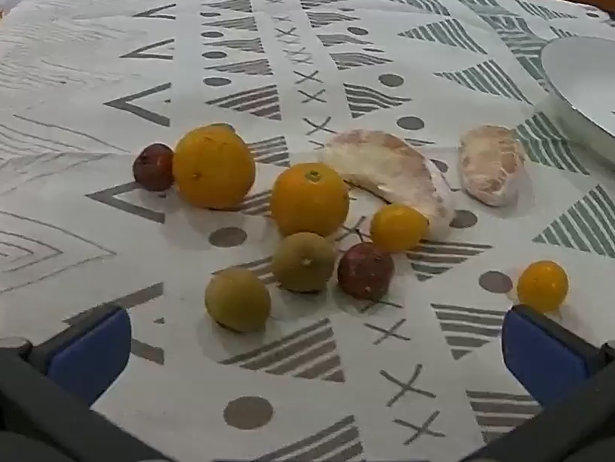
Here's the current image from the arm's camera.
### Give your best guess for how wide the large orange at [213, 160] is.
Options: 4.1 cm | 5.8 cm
4.1 cm

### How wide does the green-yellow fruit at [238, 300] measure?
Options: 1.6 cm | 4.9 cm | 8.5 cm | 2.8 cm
2.8 cm

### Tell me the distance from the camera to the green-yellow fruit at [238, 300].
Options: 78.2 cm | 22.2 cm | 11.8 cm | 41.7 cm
22.2 cm

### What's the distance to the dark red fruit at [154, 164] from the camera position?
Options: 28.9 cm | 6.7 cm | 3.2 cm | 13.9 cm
28.9 cm

